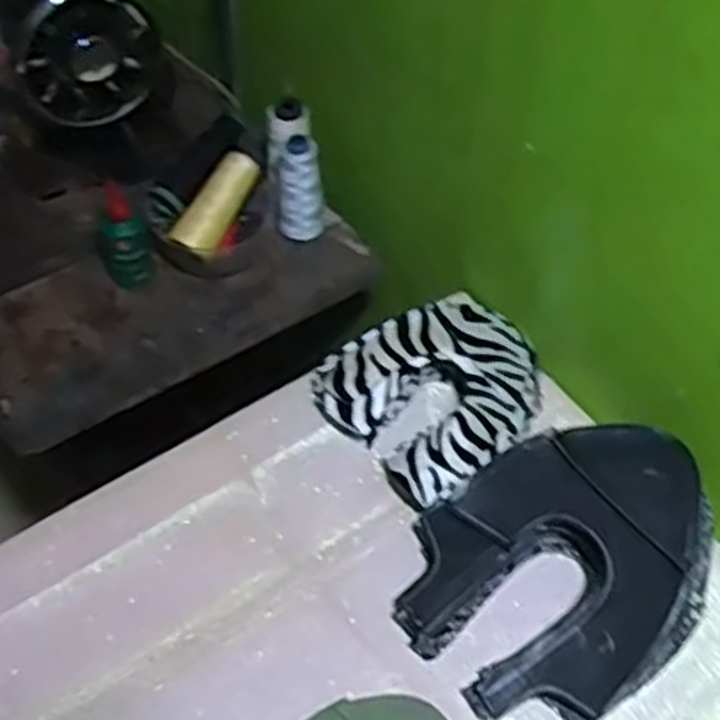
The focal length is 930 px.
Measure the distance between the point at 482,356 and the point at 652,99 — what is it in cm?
26.2

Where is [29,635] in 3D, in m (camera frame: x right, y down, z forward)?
(-0.244, 0.205, 0.706)

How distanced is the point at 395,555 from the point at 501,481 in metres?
0.106

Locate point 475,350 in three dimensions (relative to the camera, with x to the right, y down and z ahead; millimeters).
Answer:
(100, -8, 791)

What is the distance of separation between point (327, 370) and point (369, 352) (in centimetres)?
4.5

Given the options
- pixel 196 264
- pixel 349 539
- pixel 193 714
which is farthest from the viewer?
pixel 196 264

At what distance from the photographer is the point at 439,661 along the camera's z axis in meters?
0.699

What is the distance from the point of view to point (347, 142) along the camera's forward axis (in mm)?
1009

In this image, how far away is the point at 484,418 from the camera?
0.764 meters

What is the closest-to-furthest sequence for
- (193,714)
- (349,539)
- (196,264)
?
1. (193,714)
2. (349,539)
3. (196,264)

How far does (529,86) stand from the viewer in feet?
2.408

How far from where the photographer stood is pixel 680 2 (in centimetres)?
55.9

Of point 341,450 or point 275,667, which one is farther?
point 341,450

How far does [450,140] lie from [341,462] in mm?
321

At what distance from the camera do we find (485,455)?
75.3cm

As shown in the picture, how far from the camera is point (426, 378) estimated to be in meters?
0.837

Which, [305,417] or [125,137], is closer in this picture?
[305,417]

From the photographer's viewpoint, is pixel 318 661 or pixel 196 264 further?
pixel 196 264

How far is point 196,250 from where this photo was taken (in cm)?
89.8

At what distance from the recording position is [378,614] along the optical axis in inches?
28.12

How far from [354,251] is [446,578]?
1.266 ft

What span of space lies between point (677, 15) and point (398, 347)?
1.154 feet

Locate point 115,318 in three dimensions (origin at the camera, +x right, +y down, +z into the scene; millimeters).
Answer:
(-239, -40, 930)
